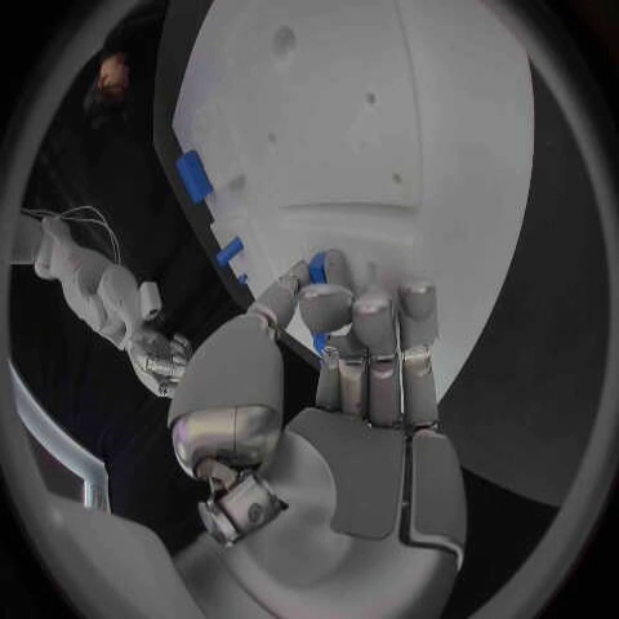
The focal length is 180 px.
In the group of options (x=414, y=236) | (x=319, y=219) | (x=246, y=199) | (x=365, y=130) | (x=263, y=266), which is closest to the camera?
(x=365, y=130)

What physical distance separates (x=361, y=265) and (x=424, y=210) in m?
0.051

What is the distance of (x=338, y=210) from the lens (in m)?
0.109

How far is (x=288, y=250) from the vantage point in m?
0.171

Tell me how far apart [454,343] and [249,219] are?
0.737 feet

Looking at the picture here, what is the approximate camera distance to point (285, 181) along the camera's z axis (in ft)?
0.366

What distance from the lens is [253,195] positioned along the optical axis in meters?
0.156

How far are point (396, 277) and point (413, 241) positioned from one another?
23mm

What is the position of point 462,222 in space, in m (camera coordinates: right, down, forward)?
(0.074, -0.035, 0.063)

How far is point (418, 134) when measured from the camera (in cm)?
5.6

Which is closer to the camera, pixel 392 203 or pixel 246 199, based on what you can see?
pixel 392 203

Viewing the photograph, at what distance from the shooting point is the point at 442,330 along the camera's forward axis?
0.108 metres

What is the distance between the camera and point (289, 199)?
120 millimetres

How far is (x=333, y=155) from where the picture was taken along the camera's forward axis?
8.0 cm

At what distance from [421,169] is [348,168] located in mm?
37

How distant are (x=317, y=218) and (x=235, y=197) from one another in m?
0.124

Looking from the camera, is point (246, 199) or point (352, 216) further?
point (246, 199)

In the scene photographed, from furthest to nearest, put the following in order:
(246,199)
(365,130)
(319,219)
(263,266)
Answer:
(263,266)
(246,199)
(319,219)
(365,130)

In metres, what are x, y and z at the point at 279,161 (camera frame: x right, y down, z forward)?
(-0.023, -0.082, 0.104)

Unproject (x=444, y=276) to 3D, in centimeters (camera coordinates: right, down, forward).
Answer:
(7.8, -1.6, 8.6)

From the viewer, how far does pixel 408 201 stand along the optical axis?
0.072 metres

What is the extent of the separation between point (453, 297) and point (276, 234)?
157 millimetres

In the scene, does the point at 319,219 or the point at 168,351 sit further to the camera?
the point at 168,351
